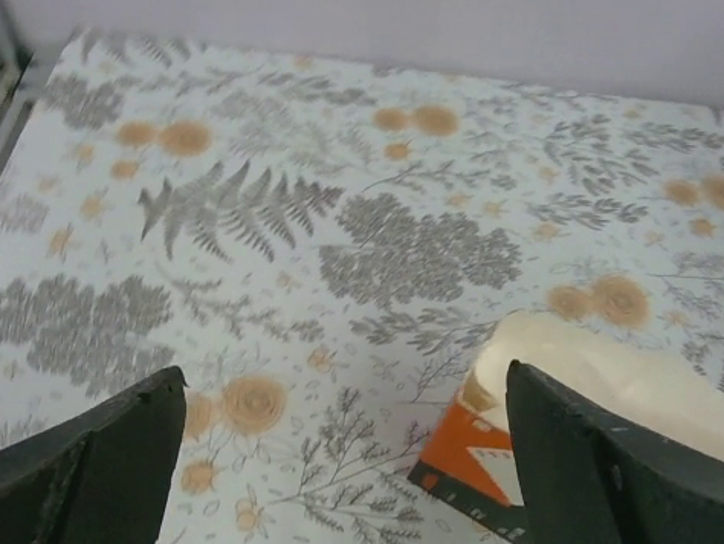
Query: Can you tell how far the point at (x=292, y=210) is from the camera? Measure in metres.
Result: It's roughly 0.466m from the lens.
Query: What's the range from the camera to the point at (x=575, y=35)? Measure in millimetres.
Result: It's about 548mm away.
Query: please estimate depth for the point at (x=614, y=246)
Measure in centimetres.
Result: I'd estimate 48.0cm.
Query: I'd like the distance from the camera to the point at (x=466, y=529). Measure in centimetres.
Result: It's roughly 34.5cm from the lens.
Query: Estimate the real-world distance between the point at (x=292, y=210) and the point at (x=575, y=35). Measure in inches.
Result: Looks like 12.0in.
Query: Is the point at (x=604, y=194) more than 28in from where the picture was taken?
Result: nope
